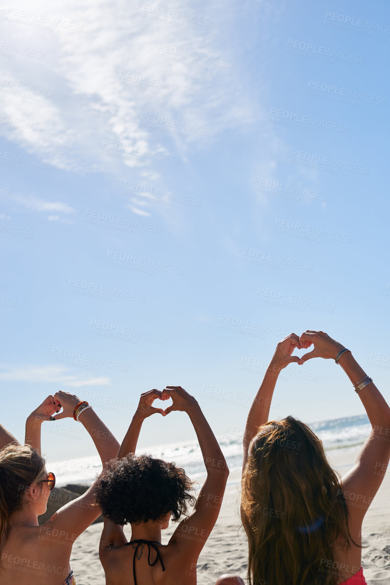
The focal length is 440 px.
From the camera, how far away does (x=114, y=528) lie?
208 cm

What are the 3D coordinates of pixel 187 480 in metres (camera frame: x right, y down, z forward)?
(-0.04, 0.90, 2.11)

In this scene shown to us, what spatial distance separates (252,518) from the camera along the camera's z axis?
189 centimetres

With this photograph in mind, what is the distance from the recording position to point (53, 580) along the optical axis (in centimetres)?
214

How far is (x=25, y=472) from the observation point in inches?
84.4

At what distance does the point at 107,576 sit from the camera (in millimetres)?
2002

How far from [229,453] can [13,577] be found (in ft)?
89.3

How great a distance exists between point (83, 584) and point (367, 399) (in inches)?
195

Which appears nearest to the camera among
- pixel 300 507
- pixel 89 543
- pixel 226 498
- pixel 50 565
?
pixel 300 507

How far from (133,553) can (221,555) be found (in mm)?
4847

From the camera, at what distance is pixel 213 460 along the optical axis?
206 centimetres

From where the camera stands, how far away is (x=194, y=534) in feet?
6.31

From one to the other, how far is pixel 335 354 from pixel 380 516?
22.5 feet

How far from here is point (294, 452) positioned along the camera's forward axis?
180 cm

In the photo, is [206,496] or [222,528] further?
[222,528]

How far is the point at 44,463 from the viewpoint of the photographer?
7.45 ft

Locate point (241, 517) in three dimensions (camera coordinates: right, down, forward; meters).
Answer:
(0.22, 1.05, 2.04)

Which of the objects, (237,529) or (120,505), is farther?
(237,529)

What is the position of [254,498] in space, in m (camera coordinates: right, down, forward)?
(0.25, 0.89, 1.88)

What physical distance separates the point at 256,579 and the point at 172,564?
367 millimetres

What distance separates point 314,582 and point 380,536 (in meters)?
5.30

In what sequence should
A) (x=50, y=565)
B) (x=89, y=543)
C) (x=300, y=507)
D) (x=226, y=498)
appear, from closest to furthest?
(x=300, y=507), (x=50, y=565), (x=89, y=543), (x=226, y=498)

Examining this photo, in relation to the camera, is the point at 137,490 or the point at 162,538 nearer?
the point at 137,490
